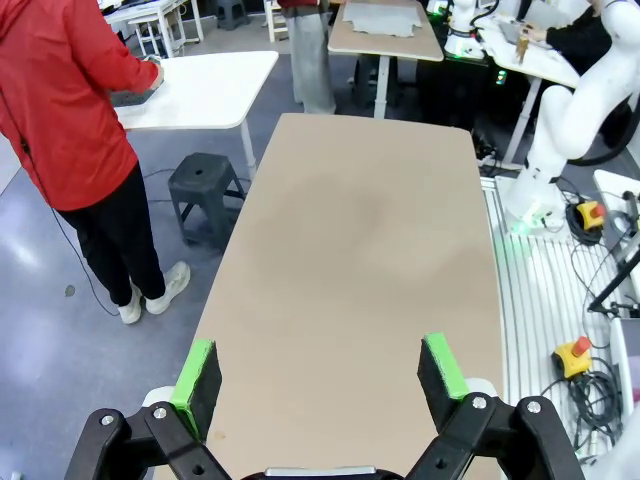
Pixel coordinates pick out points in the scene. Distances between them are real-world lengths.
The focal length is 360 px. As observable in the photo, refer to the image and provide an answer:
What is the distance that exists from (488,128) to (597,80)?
2.064 metres

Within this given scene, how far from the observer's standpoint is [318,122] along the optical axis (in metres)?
1.072

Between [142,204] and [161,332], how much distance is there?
74.3cm

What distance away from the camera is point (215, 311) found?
70.3 centimetres

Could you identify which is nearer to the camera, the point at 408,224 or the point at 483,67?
the point at 408,224

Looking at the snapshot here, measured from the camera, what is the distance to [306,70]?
206.5 cm

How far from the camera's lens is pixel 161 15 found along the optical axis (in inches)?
113.44

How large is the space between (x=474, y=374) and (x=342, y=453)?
0.919 feet

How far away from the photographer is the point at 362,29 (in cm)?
181.2

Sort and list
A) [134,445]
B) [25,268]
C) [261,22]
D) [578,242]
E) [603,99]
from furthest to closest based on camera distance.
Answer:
[261,22] > [25,268] > [578,242] > [603,99] > [134,445]

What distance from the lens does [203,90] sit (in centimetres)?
126.5

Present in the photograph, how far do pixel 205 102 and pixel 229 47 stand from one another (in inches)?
124.48

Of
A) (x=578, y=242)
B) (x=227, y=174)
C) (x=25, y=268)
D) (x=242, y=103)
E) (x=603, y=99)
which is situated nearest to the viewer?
(x=603, y=99)

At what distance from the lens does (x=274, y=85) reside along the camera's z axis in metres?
2.963

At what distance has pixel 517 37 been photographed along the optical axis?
1.826 metres

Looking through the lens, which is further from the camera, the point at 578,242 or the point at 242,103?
the point at 242,103

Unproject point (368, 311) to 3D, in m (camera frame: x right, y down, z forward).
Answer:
(0.097, 0.126, 0.694)

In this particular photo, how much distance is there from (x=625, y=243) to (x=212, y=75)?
5.437 feet

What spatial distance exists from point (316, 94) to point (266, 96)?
816mm

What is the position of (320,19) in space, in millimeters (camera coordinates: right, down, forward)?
(10, -1322, 1829)

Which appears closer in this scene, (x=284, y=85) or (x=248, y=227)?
(x=248, y=227)

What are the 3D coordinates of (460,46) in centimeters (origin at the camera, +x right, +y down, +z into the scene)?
(76.7, -108.4, 165.5)

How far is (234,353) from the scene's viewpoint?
0.649 metres
